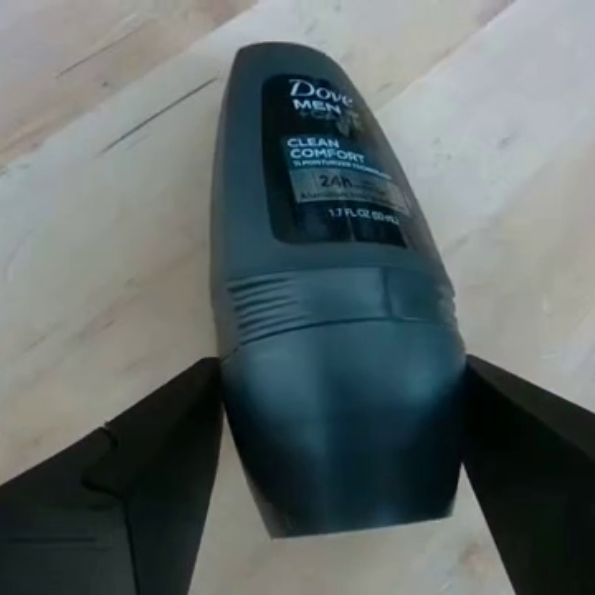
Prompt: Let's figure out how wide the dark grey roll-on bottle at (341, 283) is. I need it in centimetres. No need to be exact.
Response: 4

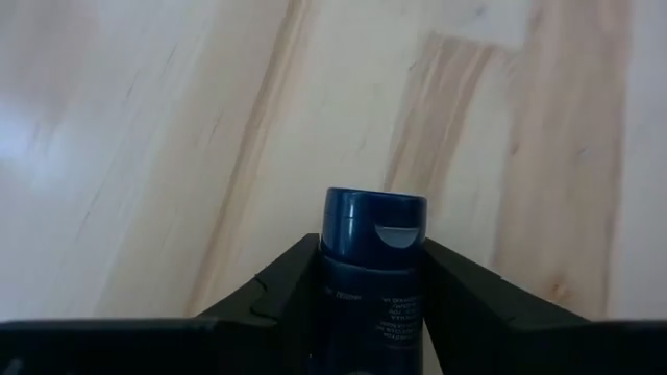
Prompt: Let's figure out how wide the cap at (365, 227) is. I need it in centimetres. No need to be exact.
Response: 2

